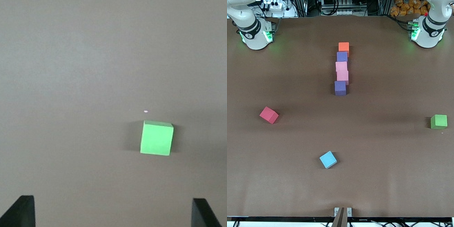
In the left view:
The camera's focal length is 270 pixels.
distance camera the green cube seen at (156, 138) Approx. 54.4 centimetres.
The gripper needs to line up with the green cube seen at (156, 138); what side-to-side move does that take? Right by 6.3 centimetres.
